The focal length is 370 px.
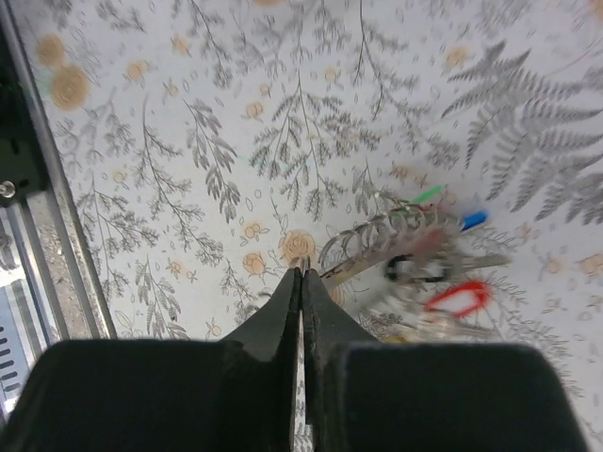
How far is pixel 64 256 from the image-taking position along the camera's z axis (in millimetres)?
331

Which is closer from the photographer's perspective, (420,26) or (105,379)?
(105,379)

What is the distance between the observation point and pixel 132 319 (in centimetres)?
32.0

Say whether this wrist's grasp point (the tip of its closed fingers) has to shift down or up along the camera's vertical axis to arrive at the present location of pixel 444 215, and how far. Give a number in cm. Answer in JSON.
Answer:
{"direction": "up", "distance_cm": 3.0}

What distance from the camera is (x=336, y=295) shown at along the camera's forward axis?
291mm

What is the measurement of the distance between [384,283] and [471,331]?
73mm

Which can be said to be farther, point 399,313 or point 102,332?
point 102,332

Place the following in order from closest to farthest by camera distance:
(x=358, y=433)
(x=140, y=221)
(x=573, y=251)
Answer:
1. (x=358, y=433)
2. (x=573, y=251)
3. (x=140, y=221)

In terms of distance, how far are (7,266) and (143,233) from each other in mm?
142

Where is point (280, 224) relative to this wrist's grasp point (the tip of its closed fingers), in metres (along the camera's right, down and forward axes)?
(-0.019, -0.023, 0.150)

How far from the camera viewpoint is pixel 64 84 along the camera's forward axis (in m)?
0.331

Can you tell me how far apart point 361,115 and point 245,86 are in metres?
0.099

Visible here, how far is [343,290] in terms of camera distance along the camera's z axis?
290 mm

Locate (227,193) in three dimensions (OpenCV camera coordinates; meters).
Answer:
(-0.064, -0.030, 0.306)

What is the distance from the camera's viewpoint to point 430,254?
0.276m

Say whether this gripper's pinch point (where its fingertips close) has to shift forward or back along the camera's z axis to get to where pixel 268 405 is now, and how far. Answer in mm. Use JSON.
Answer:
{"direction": "back", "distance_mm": 96}

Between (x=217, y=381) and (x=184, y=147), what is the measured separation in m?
0.308

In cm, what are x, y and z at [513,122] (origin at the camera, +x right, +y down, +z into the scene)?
(15.4, -8.0, 27.1)

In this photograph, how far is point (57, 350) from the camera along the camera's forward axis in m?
0.035

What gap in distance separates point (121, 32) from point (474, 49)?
297 millimetres

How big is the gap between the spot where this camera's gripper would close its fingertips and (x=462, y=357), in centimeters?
11.7

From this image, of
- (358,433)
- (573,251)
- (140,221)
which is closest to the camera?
(358,433)

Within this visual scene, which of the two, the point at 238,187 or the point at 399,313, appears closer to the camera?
the point at 399,313

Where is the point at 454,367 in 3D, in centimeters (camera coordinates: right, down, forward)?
(1.3, 1.2, 3.3)

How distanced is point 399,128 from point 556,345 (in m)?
0.197

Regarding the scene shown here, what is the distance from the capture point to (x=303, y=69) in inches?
11.66

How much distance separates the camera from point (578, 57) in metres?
0.264
